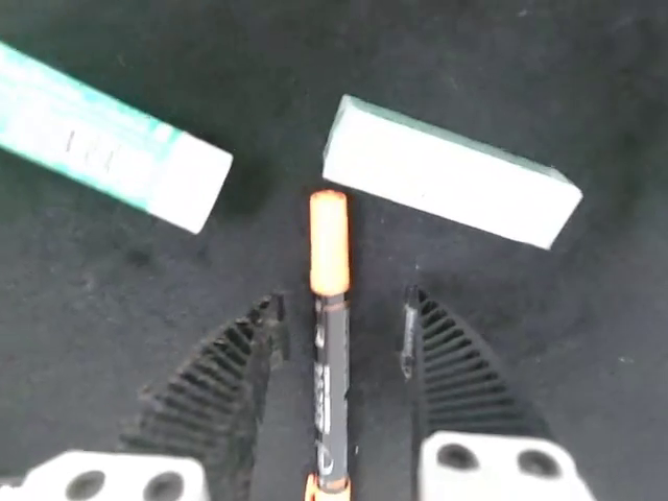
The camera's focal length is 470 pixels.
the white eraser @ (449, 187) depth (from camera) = 110 mm
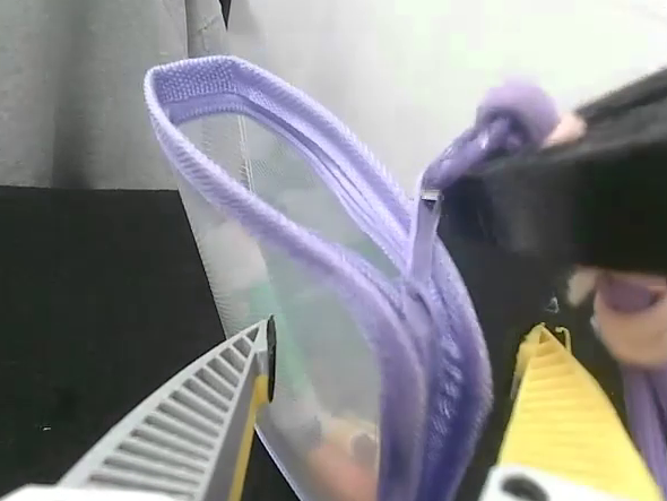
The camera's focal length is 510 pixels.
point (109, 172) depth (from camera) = 539 mm
